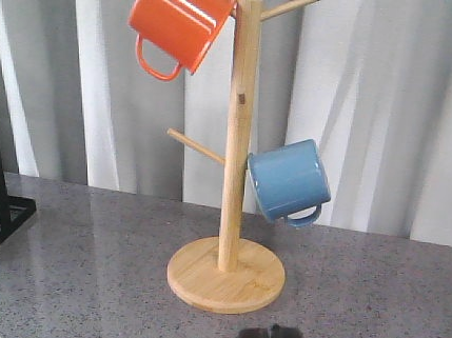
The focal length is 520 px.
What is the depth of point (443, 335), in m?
0.54
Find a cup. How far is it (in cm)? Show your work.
Position in the image: (288, 176)
Edges: (256, 196), (325, 177)
Size in the image = sqrt((325 - 256)^2 + (196 - 177)^2) = 72 px
Real size: about 6.8 cm
Depth = focal length * real size / size in the image = 520 * 6.8 / 72 = 49.1 cm
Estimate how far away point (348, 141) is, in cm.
63.2
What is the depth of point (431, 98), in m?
0.61
